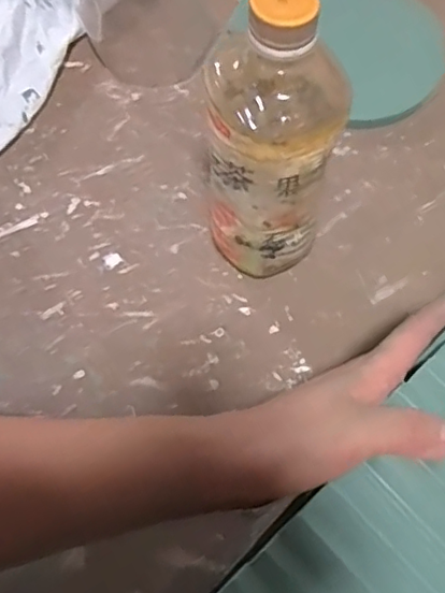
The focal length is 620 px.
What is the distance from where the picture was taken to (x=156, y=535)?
14.63 inches

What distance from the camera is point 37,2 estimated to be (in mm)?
509

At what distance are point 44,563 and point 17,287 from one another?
0.179m

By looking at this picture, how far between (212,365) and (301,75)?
0.656 ft

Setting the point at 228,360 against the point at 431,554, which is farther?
the point at 228,360

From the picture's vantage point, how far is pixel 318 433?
262 mm

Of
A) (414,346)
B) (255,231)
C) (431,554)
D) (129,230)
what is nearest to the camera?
(431,554)

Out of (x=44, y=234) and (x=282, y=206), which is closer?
(x=282, y=206)

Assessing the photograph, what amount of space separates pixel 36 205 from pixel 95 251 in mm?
59

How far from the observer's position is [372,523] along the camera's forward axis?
0.864 feet

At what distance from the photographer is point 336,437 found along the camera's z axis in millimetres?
260

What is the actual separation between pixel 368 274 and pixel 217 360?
0.121 meters

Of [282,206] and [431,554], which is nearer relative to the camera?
[431,554]

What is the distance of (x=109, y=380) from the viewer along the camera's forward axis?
0.411 metres

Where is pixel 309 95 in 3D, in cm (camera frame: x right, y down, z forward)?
(4.1, -9.4, 28.4)

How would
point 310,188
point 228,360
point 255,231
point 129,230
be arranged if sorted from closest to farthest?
1. point 310,188
2. point 255,231
3. point 228,360
4. point 129,230

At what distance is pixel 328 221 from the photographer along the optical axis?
0.442 meters

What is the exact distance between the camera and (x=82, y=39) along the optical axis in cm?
51.3

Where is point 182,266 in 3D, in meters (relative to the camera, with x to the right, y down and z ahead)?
(-0.027, -0.021, 0.437)

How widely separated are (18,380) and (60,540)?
14.3cm

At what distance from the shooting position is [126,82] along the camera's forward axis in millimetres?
501

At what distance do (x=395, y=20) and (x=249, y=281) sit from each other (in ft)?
0.830

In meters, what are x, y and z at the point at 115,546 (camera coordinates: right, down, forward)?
(-0.061, 0.146, 0.369)
